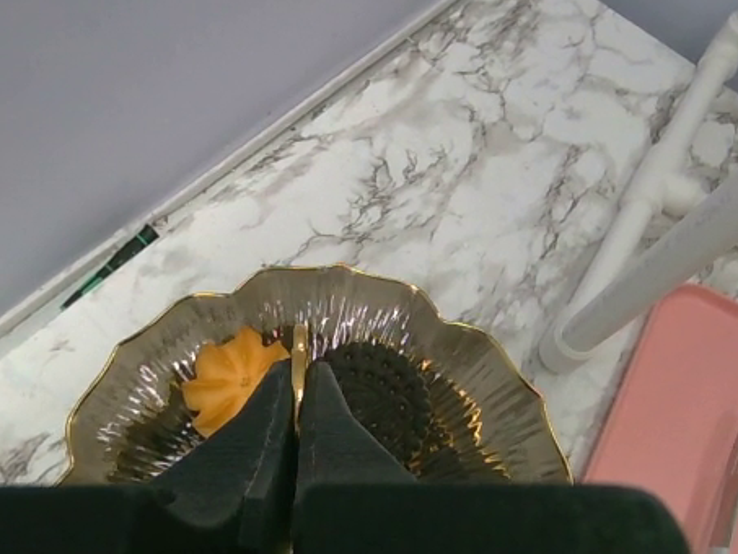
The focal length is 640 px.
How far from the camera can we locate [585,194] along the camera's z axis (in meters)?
0.578

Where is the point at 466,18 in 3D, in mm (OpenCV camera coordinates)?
(98, -262, 659)

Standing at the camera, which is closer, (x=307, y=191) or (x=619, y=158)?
(x=307, y=191)

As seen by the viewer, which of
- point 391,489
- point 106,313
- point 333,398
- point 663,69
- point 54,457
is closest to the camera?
point 391,489

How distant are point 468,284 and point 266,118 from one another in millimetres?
236

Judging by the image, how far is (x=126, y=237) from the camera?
523 millimetres

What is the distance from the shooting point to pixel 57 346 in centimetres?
47.4

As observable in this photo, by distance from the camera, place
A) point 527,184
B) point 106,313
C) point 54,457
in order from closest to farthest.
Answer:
point 54,457
point 106,313
point 527,184

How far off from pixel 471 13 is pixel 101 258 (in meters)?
0.437

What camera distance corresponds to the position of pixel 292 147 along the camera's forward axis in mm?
573

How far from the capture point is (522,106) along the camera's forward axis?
0.616 metres

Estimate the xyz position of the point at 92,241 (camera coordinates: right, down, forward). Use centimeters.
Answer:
(-22.8, -2.9, 51.2)

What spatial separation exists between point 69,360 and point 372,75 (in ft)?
1.229

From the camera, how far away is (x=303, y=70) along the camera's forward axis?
581 millimetres

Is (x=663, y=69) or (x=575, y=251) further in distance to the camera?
(x=663, y=69)

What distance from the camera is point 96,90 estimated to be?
0.415m

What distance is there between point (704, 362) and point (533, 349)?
136 millimetres

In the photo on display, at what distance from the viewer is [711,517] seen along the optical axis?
1.523ft

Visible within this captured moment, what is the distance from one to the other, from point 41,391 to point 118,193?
16.3 centimetres

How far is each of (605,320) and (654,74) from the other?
1.156 feet

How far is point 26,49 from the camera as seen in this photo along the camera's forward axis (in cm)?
35.5

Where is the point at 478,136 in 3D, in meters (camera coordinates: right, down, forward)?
(0.099, -0.129, 0.596)

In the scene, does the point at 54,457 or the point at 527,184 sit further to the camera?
the point at 527,184
